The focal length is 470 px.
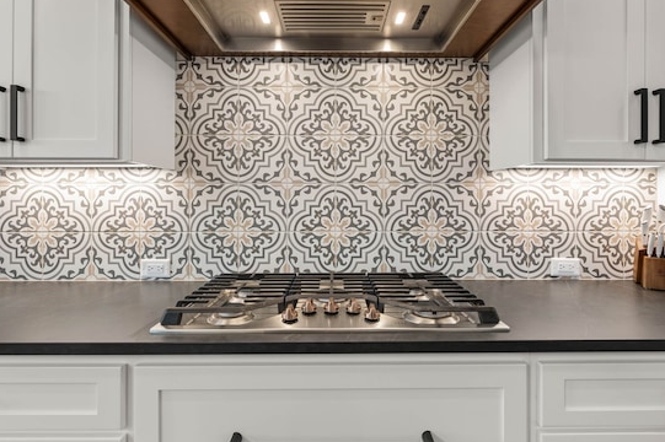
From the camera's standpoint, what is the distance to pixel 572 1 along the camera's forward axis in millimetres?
1345

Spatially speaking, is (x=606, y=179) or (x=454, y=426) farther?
(x=606, y=179)

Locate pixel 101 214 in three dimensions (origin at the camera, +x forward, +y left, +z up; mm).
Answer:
(1748, 851, 26)

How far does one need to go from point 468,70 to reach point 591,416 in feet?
3.98

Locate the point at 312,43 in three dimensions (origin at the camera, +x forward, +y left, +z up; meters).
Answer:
(1.59, 0.07, 0.61)

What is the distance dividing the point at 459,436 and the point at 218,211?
1125 millimetres

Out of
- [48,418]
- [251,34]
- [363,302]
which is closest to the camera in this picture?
[48,418]

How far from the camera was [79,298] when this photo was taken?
1466 mm

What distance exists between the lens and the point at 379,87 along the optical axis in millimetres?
1738

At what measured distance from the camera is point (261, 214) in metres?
1.76

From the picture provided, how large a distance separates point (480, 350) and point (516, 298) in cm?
48

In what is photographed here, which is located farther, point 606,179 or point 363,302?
point 606,179

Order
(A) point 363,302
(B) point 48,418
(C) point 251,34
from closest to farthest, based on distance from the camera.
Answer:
(B) point 48,418 < (A) point 363,302 < (C) point 251,34

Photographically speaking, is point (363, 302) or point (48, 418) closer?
point (48, 418)

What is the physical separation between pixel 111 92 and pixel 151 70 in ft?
0.66

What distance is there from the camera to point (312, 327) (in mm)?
1113

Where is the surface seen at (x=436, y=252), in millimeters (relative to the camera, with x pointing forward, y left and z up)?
(1768, -394, -117)

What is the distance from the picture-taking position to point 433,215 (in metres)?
1.76

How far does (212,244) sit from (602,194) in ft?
4.84

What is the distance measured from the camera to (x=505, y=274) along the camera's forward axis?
1766 millimetres

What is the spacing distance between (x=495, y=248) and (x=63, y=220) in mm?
1608

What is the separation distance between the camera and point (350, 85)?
1.74 m

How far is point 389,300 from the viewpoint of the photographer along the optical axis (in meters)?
1.20
